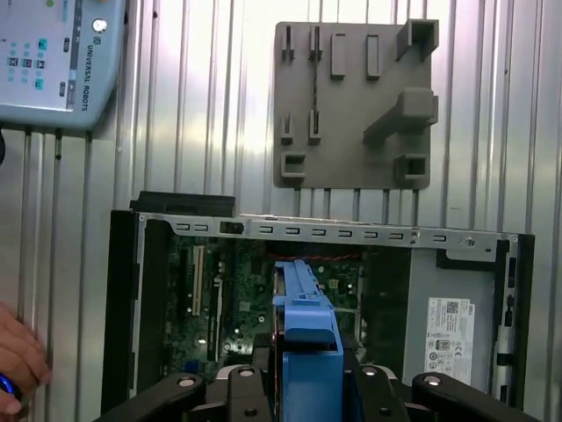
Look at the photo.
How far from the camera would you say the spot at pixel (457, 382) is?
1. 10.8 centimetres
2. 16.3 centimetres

1

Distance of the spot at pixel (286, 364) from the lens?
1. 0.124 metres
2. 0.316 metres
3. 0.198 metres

1

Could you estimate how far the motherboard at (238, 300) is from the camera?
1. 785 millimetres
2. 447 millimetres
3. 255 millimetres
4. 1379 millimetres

2

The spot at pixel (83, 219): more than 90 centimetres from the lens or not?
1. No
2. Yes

1

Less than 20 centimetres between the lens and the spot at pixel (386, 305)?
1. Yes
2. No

2

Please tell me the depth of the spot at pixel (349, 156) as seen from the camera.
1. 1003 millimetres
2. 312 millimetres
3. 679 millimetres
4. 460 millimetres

4

